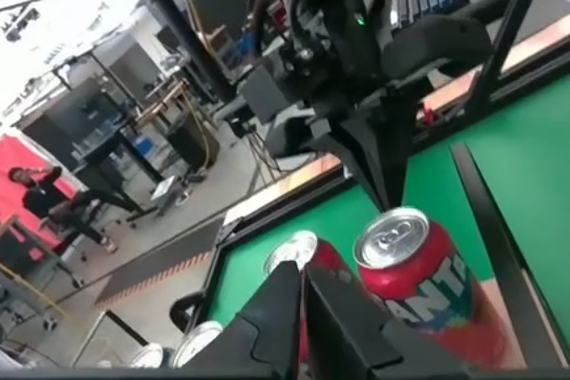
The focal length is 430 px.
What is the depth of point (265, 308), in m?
0.077
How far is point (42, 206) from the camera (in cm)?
434.0
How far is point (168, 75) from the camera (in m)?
5.010
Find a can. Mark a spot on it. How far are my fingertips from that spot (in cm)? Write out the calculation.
Where the fingertips would meet: pixel (301, 280), depth ≈ 11.0 cm
Can: pixel (417, 275), depth ≈ 27.9 cm
Forward = object depth - fingertip depth = 27.9 - 11.0 = 16.9 cm
Right of the fingertips ≈ 9.2 cm
Down from the fingertips ≈ 2.7 cm
Straight-line distance = √(forward² + right² + down²) = √(16.9² + 9.2² + 2.7²) = 19.4 cm
